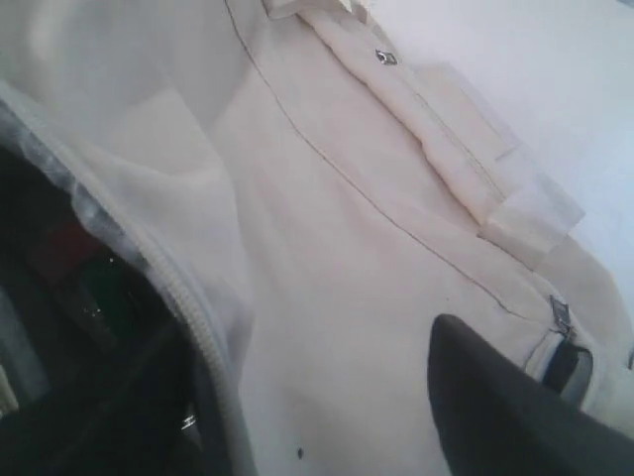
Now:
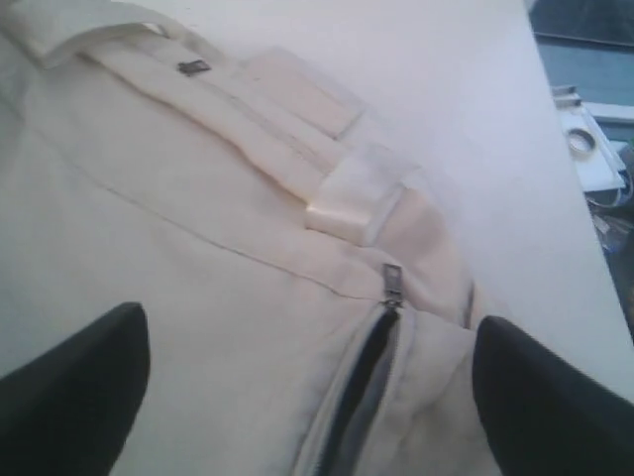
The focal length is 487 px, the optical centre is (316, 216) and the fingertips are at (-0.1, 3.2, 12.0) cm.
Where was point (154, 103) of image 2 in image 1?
[351, 78]
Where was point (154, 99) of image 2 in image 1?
[352, 74]
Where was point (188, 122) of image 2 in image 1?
[378, 104]
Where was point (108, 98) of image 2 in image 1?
[314, 60]
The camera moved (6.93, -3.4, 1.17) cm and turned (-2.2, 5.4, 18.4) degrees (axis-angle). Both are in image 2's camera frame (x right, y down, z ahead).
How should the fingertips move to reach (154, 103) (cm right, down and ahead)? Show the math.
Match in image 1: (351, 78)
Lens distortion: small
Without the rotation = (351, 78) rotated by (2.2, -5.4, -18.4) degrees = (257, 61)
Disparity in x = 257 - 154 = 103 px
Pixels from centre = 257 - 316 = -59 px
Depth = (focal length * move right - pixels from centre * move ahead) / disparity = (487 * 6.93 - (-59) * 1.17) / 103 = (3374.91 - (-69.03)) / 103 = 3443.94 / 103 = 33.4 cm
Right of the camera = (x - centre x) * depth / focal length = (154 - 316) * 33.4 / 487 = -11.1 cm
Down from the camera = (y - centre y) * depth / focal length = (103 - 216) * 33.4 / 487 = -7.7 cm
Offset = (right, down, depth) - fingertips = (-11.1, -7.7, 33.4) - (-0.1, 3.2, 12.0) = (-11.0, -10.9, 21.4) cm
Would closing now pinch that exact spot? no
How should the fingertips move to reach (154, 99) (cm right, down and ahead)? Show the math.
Match in image 1: (352, 74)
Lens distortion: small
Without the rotation = (352, 74) rotated by (2.2, -5.4, -18.4) degrees = (257, 57)
Disparity in x = 257 - 154 = 103 px
Pixels from centre = 257 - 316 = -59 px
Depth = (focal length * move right - pixels from centre * move ahead) / disparity = (487 * 6.93 - (-59) * 1.17) / 103 = (3374.91 - (-69.03)) / 103 = 3443.94 / 103 = 33.4 cm
Right of the camera ~ -11.0 cm
Down from the camera ~ -7.9 cm
Offset = (right, down, depth) - fingertips = (-11.0, -7.9, 33.4) - (-0.1, 3.2, 12.0) = (-10.9, -11.1, 21.4) cm
Would closing now pinch that exact spot? no
